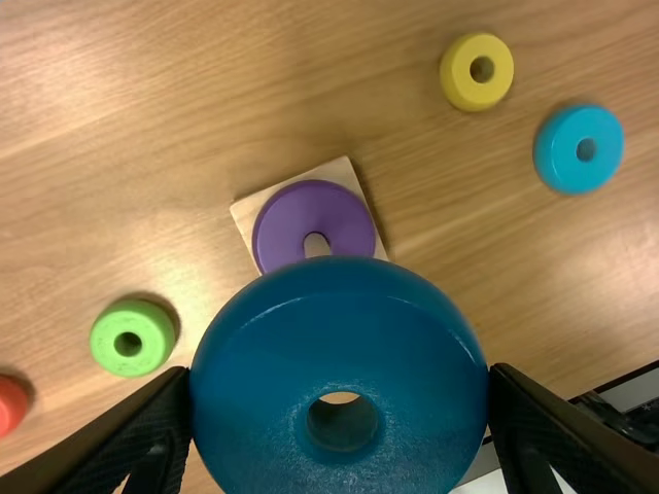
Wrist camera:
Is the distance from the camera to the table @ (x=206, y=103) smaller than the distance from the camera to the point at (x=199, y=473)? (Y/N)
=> Y
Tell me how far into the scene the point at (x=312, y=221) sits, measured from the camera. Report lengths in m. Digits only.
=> 0.248
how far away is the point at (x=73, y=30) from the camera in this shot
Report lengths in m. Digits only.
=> 0.241
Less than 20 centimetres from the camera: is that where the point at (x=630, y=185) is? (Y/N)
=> N
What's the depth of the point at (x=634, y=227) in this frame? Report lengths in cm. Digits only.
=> 32.3
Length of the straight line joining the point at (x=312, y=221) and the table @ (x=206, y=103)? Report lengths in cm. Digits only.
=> 10.5
